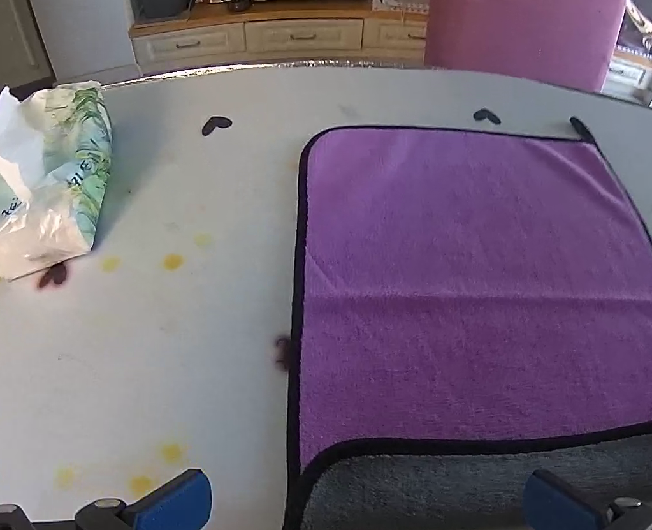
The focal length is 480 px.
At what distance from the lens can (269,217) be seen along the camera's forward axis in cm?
35.0

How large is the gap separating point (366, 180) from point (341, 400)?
0.181m

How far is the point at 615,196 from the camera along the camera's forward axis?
0.368 meters

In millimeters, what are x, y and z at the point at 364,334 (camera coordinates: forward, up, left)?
(284, -42, -23)

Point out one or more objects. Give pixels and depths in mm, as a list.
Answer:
- tissue pack (48, 185): 292 mm
- towel (470, 280): 309 mm
- white table (50, 358): 282 mm

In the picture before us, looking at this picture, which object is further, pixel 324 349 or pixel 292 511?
pixel 324 349

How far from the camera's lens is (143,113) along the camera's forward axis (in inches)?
17.71

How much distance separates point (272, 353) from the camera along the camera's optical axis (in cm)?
28.1

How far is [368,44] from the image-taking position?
1871 mm

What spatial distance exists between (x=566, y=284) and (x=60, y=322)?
0.360m

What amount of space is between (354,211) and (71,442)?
248 millimetres

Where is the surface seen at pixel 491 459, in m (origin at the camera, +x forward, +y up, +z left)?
(0.222, -0.100, -0.087)

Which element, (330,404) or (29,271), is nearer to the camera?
(330,404)

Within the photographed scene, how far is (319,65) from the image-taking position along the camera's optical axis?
494mm

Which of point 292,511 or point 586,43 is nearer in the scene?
point 292,511

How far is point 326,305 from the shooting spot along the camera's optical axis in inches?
11.71

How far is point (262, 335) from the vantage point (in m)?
0.289

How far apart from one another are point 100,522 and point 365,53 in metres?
2.074
